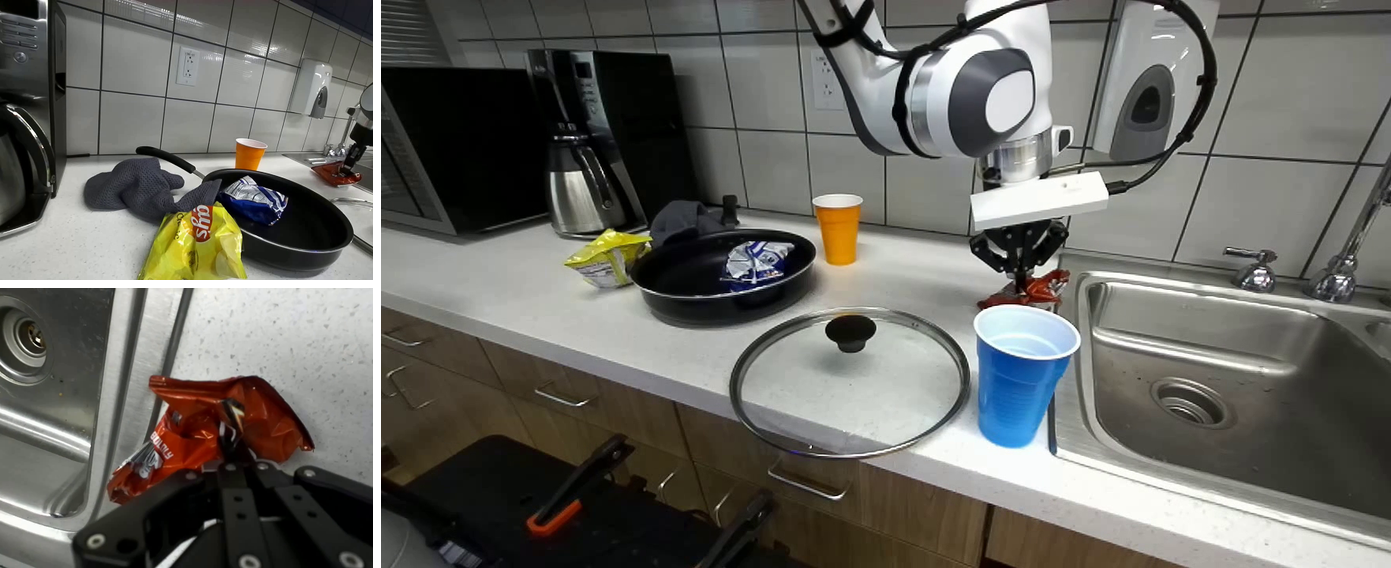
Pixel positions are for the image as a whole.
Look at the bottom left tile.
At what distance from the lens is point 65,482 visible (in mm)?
355

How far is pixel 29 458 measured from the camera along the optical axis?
376 mm

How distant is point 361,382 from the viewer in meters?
0.185

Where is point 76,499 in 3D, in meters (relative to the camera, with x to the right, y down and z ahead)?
(-0.127, 0.082, 0.324)

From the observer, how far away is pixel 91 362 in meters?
0.354

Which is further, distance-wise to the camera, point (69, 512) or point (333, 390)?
point (69, 512)

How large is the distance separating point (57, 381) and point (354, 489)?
37.0 centimetres

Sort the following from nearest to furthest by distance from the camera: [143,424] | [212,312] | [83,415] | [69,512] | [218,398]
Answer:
1. [218,398]
2. [212,312]
3. [143,424]
4. [69,512]
5. [83,415]

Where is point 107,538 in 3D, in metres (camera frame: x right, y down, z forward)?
(-0.024, 0.033, 0.085)

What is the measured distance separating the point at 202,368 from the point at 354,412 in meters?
0.107

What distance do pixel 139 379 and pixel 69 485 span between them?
207mm

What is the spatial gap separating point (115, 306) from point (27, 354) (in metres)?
0.271

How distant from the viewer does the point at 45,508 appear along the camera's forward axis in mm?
322

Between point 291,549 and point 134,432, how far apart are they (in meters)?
0.171

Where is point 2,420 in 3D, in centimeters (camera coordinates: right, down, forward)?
(-26.0, -1.1, 39.4)

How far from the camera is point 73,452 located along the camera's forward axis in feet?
1.276

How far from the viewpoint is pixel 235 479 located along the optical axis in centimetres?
11.3

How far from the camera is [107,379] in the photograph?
22.1 cm

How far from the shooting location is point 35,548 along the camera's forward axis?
1.130ft

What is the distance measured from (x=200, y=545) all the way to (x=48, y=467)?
0.343m

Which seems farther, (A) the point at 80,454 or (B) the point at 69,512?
(A) the point at 80,454

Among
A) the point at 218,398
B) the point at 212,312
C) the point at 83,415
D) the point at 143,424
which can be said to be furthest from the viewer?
the point at 83,415

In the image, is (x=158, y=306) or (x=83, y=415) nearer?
(x=158, y=306)
